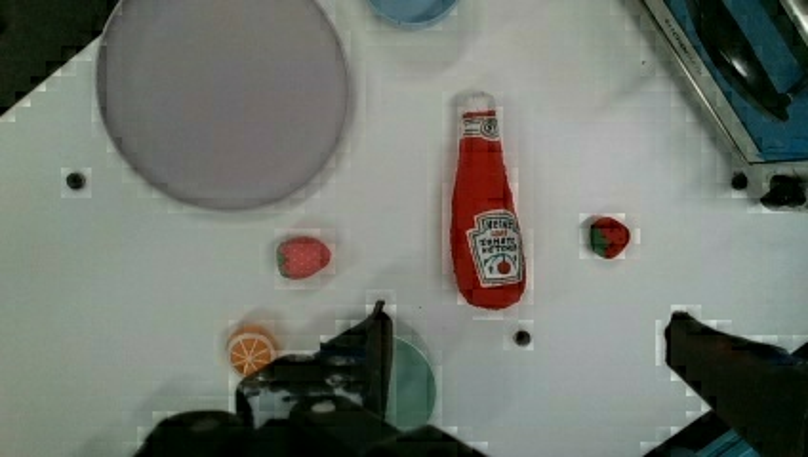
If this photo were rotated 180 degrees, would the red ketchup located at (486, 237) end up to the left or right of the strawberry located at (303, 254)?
Left
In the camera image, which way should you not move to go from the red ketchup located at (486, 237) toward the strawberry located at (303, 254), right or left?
Right
